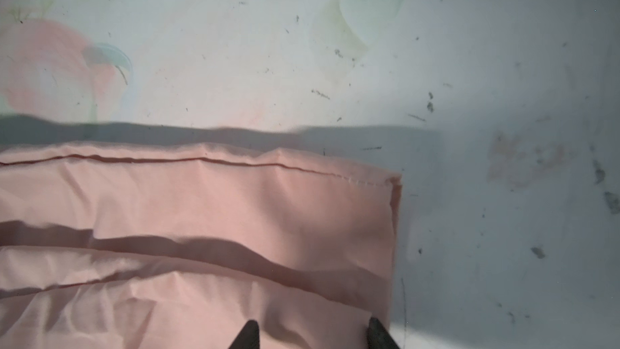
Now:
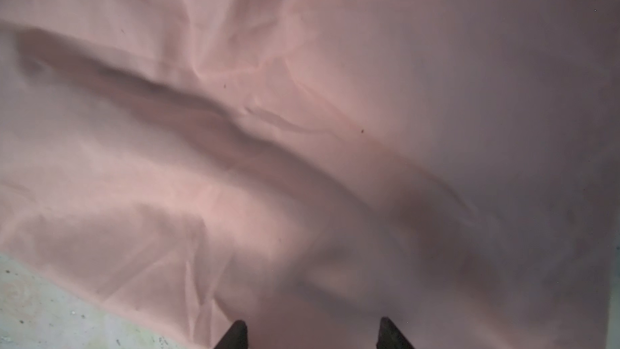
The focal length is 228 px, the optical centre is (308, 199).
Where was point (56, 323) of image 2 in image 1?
out of view
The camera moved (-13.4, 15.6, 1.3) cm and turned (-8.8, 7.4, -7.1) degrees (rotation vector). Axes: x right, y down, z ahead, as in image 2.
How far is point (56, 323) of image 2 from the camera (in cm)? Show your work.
Same point in image 1: out of view, so can't triangulate
Estimated depth ≈ 17.4 cm
